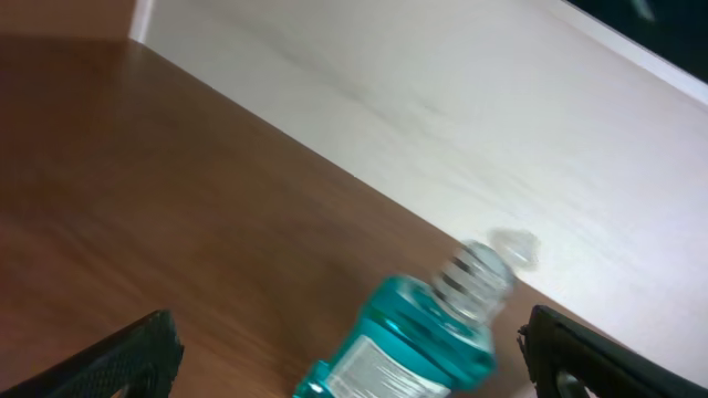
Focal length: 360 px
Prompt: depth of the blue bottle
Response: Close to 0.194 m.

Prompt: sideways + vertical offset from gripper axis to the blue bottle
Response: 0.034 m right and 0.087 m down should do it.

